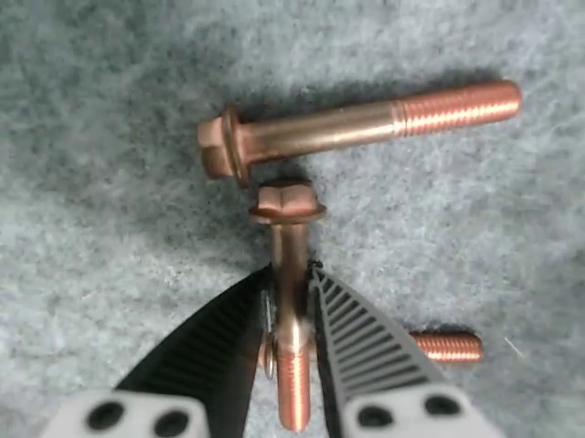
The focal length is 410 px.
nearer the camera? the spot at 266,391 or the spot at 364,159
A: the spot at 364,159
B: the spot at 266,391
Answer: A
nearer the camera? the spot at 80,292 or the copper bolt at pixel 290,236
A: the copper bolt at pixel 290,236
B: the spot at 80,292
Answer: A
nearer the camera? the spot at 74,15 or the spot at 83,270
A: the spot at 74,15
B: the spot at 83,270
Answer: A
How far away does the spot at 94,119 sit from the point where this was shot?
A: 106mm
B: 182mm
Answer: A
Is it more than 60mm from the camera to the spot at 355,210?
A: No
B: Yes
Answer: B
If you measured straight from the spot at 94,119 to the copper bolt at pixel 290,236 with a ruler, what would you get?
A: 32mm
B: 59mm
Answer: B
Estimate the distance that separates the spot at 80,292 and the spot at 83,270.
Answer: 9mm.
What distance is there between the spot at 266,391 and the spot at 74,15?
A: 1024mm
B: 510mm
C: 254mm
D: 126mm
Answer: D
